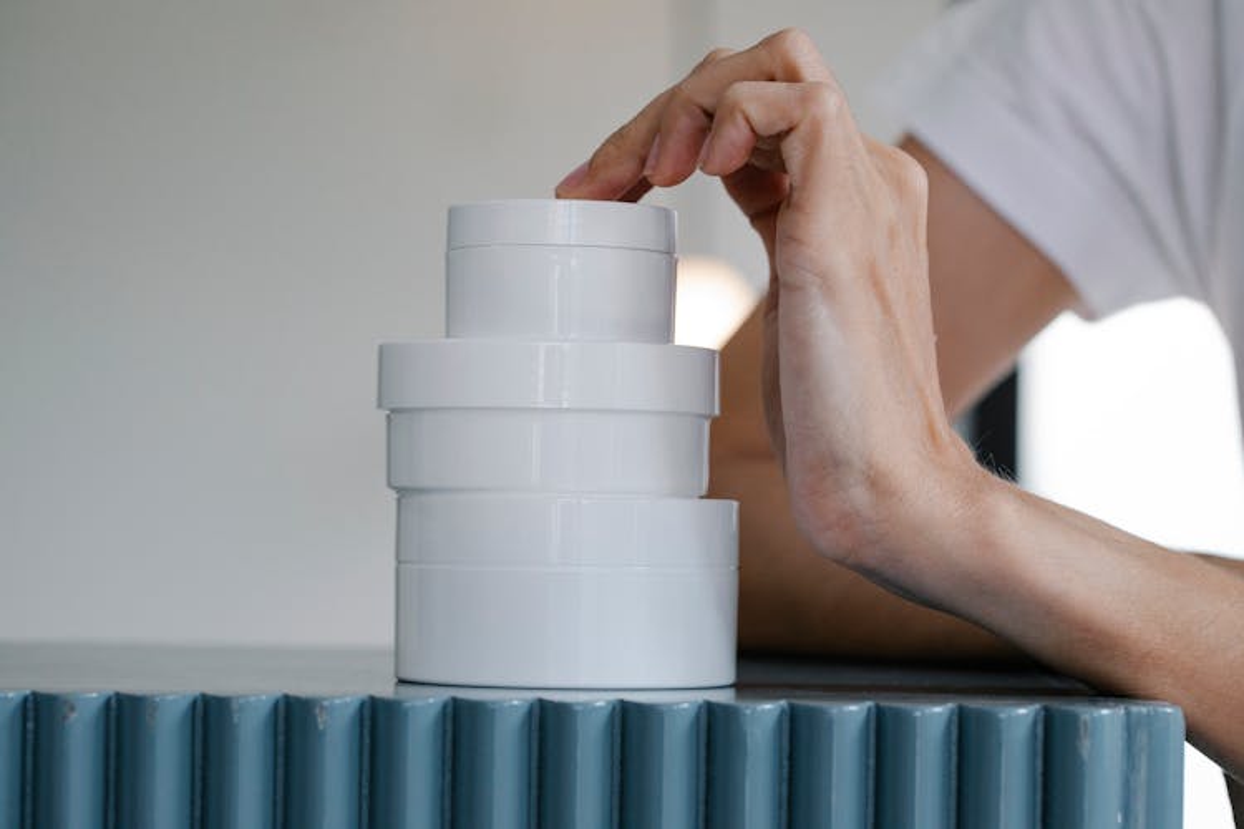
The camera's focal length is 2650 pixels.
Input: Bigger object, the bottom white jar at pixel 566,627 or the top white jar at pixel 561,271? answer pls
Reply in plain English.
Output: The bigger one is the bottom white jar.
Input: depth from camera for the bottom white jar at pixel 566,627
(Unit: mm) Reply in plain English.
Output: Roughly 711 mm.
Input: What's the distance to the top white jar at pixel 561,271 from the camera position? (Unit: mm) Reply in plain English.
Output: The top white jar at pixel 561,271 sits about 741 mm away.
